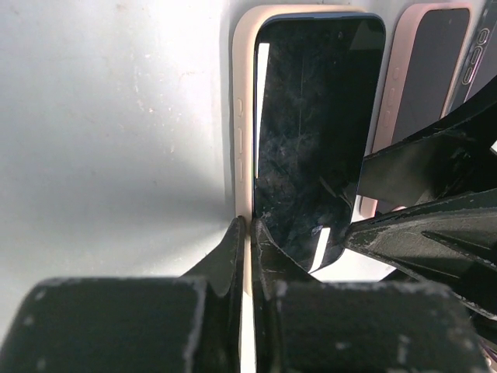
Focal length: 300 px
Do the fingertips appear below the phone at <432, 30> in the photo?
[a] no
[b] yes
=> [b] yes
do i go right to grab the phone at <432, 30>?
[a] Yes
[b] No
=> [a] Yes
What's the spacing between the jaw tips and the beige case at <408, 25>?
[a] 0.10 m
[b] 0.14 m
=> [b] 0.14 m
